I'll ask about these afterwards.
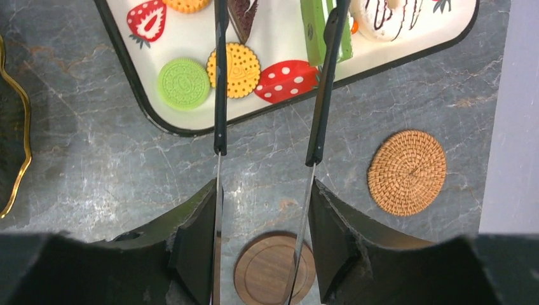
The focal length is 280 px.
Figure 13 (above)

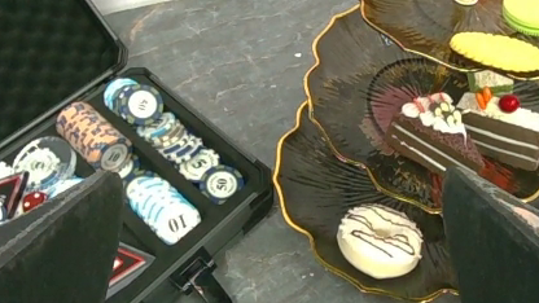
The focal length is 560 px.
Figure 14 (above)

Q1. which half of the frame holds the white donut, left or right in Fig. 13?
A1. Right

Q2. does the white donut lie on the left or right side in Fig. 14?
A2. Right

